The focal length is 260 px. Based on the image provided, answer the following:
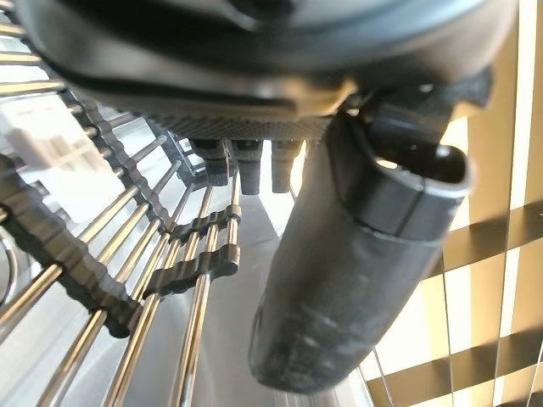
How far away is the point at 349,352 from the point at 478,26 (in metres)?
0.075

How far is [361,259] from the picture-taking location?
2.14 inches

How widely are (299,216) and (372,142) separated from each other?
0.023 meters

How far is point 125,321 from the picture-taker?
0.448ft

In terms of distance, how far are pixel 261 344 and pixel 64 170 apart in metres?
0.128

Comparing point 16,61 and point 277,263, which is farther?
point 16,61

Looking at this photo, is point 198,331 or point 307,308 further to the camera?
point 198,331

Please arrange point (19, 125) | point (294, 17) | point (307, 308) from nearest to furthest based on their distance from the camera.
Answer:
1. point (294, 17)
2. point (307, 308)
3. point (19, 125)

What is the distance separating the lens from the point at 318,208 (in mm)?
56

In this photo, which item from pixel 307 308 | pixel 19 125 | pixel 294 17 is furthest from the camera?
pixel 19 125

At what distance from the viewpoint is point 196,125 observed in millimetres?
75

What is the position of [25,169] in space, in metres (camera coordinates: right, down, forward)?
(-0.111, -0.019, 0.113)

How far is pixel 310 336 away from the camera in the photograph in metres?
0.067

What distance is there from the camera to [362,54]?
0.155 ft

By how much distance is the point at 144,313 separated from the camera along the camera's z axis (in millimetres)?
144

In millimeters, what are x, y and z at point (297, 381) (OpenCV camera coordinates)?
(5, 49, 75)

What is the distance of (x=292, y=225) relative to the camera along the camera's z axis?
0.064 metres

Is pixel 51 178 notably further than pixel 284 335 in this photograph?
Yes

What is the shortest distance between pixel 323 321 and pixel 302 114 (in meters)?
0.051

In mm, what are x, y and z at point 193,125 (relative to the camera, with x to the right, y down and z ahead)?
(-25, -26, 75)

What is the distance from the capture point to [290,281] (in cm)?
6.5

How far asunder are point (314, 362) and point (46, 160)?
5.66 inches
